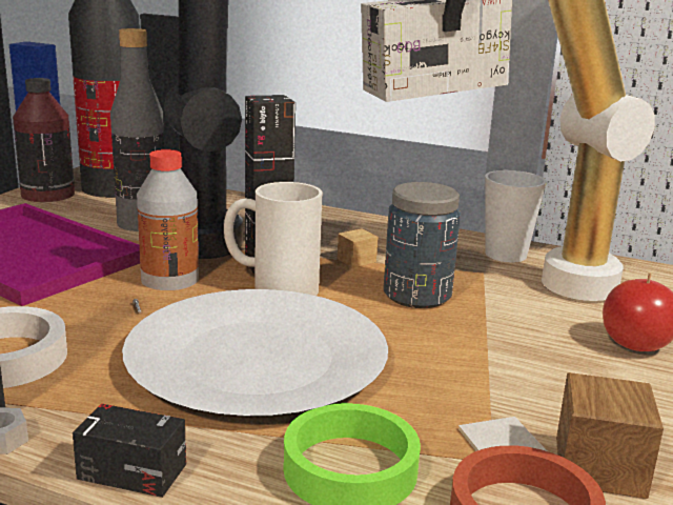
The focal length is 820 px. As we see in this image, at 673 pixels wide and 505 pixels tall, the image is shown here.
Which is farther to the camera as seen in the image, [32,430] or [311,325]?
[311,325]

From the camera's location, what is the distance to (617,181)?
2.674 ft

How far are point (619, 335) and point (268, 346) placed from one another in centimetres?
31.2

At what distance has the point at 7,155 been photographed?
128.6 cm

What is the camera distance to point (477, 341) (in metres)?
0.75

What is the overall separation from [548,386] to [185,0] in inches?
20.21

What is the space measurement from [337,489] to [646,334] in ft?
1.13

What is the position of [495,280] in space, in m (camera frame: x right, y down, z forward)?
(0.173, 0.030, 0.889)

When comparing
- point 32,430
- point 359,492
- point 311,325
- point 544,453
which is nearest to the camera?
point 359,492

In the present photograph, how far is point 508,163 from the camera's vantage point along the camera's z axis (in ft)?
7.84

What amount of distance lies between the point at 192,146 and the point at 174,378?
31.3 centimetres

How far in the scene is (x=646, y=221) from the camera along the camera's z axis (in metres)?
1.75

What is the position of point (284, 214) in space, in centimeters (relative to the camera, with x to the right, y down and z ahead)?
(-4.9, -3.6, 77.7)

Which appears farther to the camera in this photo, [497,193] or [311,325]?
[497,193]

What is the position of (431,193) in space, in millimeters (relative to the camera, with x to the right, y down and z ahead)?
(92, -57, 793)

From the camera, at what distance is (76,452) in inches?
21.08

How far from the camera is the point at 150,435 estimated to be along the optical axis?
1.739 feet

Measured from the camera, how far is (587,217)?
2.712 feet

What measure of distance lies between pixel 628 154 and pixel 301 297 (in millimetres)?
346

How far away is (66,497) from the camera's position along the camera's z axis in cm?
53.3

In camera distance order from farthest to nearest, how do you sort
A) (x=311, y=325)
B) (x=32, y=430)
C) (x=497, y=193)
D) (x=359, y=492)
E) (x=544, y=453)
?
(x=497, y=193) → (x=311, y=325) → (x=32, y=430) → (x=544, y=453) → (x=359, y=492)

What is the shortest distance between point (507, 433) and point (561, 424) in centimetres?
4.0
